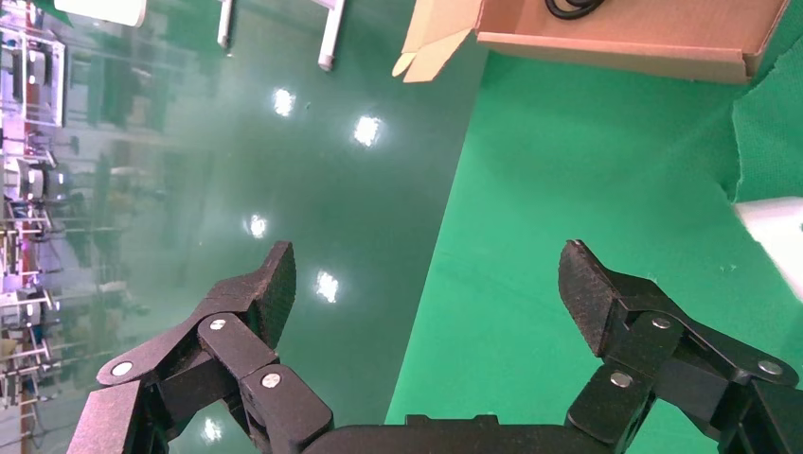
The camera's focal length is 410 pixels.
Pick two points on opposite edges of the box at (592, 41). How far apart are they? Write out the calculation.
Physical size ≈ 32.7 cm
Edge pixels: (405, 41), (767, 41)
Size in the image = 767 − 405 = 362 px
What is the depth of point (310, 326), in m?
1.676
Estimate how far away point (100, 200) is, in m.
3.114
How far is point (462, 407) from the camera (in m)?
0.404
